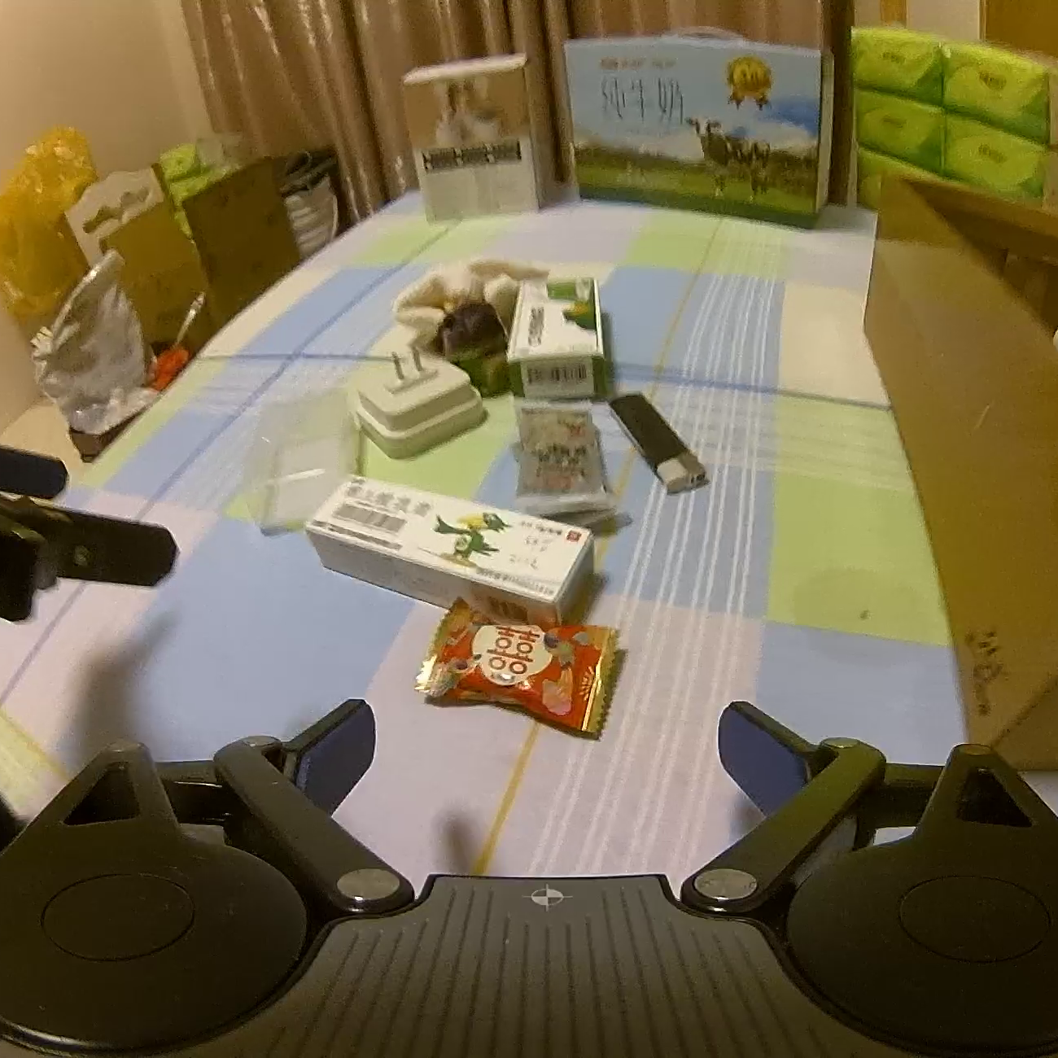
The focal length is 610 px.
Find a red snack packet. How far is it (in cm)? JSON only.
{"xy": [554, 674], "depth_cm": 21.4}
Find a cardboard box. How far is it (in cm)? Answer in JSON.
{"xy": [423, 545], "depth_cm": 24.6}
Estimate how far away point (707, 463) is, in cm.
30.4
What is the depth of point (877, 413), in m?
0.32
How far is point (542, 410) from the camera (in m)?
0.31
